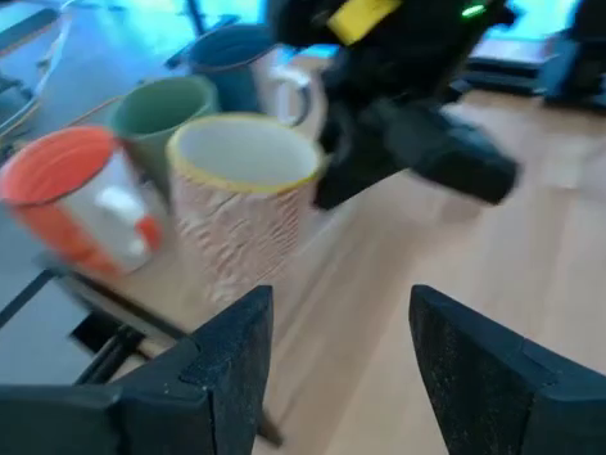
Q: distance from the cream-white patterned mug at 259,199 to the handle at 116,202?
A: 13.7 cm
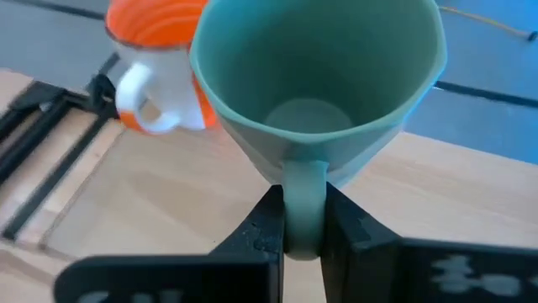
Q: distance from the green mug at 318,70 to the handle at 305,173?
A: 8.6 cm
